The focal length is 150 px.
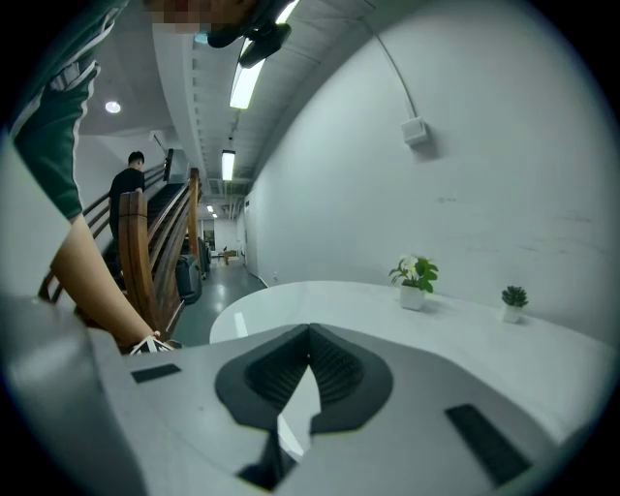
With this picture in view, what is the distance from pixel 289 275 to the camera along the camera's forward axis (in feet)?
4.935

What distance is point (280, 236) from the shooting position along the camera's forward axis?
166.4 centimetres

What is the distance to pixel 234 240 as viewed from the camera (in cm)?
419.1

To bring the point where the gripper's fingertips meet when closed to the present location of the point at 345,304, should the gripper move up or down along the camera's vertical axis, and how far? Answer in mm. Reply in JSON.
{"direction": "down", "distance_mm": 111}

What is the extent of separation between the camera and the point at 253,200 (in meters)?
2.924

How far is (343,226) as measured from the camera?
79.1cm

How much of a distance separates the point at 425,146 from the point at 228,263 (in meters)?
4.930

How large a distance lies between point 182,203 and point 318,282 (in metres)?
2.313

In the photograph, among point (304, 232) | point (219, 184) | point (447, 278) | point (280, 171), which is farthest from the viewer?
point (219, 184)

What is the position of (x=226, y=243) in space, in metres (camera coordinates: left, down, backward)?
(2.605, -0.188, -4.084)

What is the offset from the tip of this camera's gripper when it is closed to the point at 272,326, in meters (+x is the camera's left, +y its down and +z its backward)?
(0.084, 0.126, -0.205)

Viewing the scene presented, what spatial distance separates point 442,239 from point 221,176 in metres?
4.047

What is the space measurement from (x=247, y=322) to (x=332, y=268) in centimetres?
63.8

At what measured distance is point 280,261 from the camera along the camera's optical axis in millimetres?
1720

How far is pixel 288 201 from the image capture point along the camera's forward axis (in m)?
1.416

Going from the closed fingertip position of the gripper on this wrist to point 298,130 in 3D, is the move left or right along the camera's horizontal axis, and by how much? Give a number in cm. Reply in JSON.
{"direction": "left", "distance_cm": 11.4}

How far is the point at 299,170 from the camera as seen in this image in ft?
3.843

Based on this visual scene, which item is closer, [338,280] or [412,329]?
[412,329]

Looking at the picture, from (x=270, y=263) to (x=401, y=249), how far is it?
1.846m

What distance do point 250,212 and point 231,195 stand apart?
41.09 inches

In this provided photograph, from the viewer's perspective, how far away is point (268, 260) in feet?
7.084

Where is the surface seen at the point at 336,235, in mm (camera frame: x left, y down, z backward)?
(-145, -81, -843)

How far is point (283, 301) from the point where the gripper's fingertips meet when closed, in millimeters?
369

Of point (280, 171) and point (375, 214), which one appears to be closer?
point (375, 214)

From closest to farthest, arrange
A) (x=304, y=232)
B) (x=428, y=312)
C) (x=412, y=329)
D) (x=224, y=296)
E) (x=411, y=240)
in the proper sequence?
(x=412, y=329)
(x=428, y=312)
(x=411, y=240)
(x=304, y=232)
(x=224, y=296)

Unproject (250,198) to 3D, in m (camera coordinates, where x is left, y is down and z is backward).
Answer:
(1.433, -1.209, -3.166)

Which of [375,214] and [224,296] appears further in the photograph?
[224,296]
